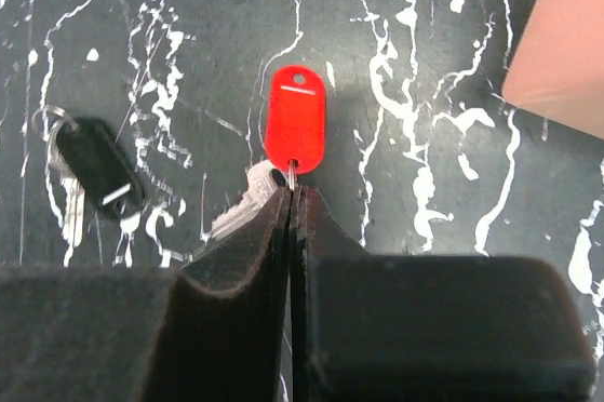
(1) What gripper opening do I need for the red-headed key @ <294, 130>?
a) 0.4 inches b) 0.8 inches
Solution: b
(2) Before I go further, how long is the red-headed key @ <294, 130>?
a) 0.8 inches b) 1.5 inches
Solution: b
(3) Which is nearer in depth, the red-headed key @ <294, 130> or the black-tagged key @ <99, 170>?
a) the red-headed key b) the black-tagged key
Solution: a
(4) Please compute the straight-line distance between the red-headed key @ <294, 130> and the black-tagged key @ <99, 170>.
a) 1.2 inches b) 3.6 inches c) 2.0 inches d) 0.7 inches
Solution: b
